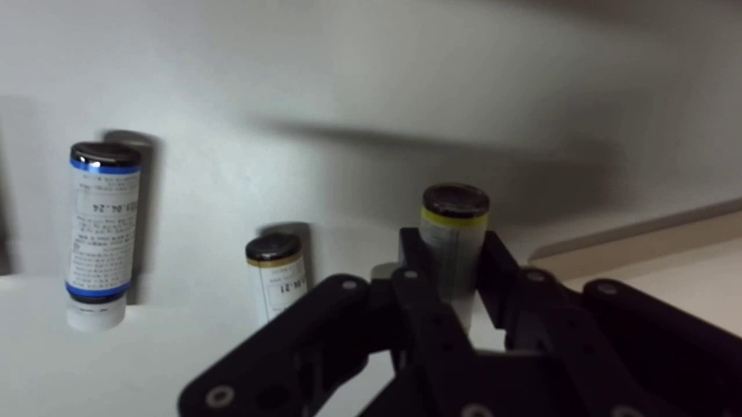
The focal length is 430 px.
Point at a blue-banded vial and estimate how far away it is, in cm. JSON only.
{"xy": [106, 163], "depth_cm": 16.1}
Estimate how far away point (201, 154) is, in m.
0.181
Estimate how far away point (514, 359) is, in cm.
9.5
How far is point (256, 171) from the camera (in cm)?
18.4
